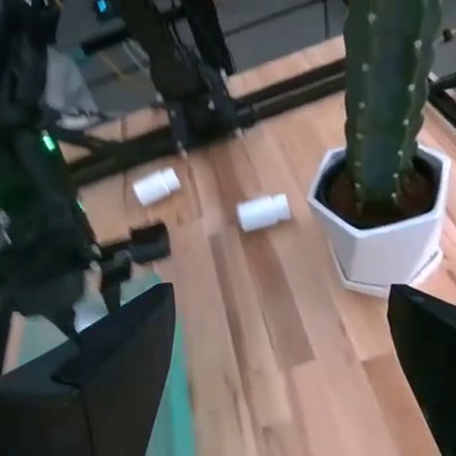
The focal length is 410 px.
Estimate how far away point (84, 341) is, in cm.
7.3
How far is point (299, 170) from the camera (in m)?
0.647
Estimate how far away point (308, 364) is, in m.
0.455
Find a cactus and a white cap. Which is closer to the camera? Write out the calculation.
Cactus: pixel (392, 25), depth ≈ 27.1 cm
White cap: pixel (153, 188), depth ≈ 66.8 cm
Comparison: 27.1 < 66.8
Closer to the camera: cactus
